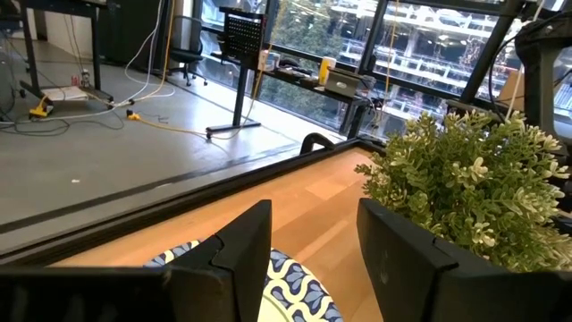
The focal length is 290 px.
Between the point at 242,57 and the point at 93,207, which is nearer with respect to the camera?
the point at 93,207

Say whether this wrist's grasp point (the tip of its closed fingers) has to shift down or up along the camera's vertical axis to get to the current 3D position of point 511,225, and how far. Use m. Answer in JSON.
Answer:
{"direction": "down", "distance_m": 0.031}

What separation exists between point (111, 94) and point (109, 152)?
1333 mm

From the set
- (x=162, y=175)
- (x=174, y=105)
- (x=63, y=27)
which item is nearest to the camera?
(x=162, y=175)

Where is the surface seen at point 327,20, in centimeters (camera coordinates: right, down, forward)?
(42.7, -158.1, 316.8)

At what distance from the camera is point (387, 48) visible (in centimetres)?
296.5

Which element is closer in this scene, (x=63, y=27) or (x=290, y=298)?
(x=290, y=298)

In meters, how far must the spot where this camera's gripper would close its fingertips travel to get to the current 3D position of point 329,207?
0.363

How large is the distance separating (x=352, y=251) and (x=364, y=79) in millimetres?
1787

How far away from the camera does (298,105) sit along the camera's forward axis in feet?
11.818

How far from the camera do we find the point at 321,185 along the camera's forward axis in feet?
1.733

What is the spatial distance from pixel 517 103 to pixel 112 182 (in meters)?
2.034

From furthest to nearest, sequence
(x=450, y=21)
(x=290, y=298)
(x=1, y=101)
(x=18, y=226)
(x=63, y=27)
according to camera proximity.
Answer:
1. (x=63, y=27)
2. (x=450, y=21)
3. (x=1, y=101)
4. (x=18, y=226)
5. (x=290, y=298)

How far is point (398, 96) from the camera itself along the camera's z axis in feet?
9.912

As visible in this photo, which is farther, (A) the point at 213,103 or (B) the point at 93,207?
(A) the point at 213,103

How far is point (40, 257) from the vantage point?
0.845 feet

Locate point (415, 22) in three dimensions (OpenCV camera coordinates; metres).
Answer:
(1.235, -1.377, 2.802)

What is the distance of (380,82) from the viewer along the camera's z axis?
3069 mm

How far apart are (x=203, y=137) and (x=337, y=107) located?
160.7 centimetres

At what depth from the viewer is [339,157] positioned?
672mm

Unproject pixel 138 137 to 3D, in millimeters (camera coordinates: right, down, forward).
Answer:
(-1223, -217, 2350)

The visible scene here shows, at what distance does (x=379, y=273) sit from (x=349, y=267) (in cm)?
28.5

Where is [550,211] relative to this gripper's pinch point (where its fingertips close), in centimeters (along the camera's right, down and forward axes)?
(18.2, 1.6, 10.1)

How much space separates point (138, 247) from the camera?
11.79 inches

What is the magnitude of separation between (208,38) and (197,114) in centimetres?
152.3

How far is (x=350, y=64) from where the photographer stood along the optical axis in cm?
318.0

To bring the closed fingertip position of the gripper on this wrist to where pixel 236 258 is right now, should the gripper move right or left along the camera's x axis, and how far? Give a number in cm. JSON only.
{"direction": "left", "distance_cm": 2.2}
